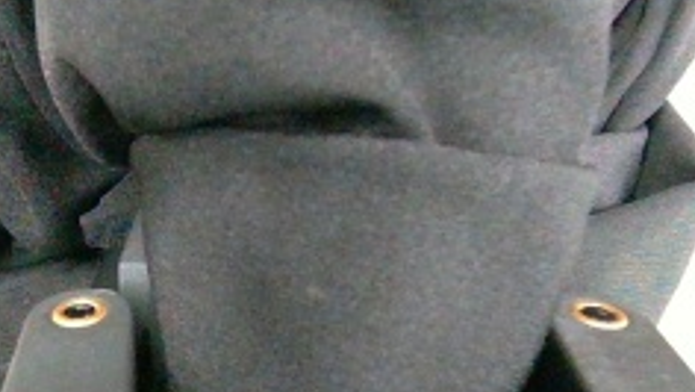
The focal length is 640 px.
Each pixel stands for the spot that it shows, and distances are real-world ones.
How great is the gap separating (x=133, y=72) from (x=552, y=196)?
47 millimetres

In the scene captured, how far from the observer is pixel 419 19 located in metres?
0.067

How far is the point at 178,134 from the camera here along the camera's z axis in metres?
0.071

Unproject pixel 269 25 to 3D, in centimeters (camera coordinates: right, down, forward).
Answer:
(-0.8, -1.7, 6.4)

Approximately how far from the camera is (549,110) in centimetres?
7.2

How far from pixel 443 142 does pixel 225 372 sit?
1.36 inches

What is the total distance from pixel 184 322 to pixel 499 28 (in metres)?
0.046

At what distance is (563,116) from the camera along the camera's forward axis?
0.241 ft

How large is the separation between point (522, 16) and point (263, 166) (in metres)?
0.030

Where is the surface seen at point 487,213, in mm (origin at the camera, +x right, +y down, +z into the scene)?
(14, 2, 69)

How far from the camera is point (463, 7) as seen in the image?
0.067 meters

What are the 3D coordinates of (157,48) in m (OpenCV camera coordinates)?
(-0.020, -0.015, 0.065)

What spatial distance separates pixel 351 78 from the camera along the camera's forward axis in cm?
6.5

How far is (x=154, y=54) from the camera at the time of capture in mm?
65

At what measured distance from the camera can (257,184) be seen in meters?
0.068

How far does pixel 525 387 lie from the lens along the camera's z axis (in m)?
0.083
